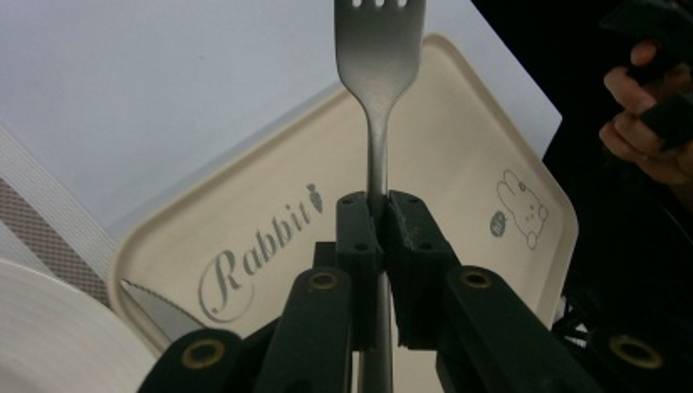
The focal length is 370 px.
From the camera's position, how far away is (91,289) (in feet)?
0.542

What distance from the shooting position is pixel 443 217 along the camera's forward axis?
30.4cm

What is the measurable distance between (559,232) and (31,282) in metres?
0.435

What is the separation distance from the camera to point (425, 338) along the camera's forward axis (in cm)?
7.7

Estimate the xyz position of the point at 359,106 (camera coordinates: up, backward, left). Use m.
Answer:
(0.072, -0.294, -0.011)

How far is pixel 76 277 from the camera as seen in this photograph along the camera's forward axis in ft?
0.538

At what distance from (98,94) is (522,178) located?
38.0 cm

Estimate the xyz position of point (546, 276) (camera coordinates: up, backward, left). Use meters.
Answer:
(-0.078, -0.355, -0.196)

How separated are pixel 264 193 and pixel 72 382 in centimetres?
12.5

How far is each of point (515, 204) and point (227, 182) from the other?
28.9 cm

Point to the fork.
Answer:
[378, 62]

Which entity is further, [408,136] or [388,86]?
[408,136]

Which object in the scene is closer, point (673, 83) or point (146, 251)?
point (146, 251)

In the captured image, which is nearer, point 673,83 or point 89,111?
point 89,111

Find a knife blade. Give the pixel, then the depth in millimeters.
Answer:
(155, 301), 173 millimeters

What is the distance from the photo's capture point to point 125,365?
136mm

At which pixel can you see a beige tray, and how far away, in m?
(462,163), 0.342 m

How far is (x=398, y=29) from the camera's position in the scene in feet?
0.276

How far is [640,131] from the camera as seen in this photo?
0.287 meters

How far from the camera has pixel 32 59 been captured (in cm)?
18.4
